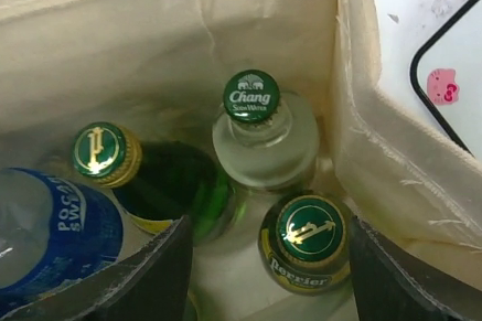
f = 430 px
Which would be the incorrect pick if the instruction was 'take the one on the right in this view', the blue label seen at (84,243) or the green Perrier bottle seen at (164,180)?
The blue label.
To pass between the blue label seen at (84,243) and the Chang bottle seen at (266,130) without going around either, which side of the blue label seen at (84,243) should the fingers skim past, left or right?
Right.
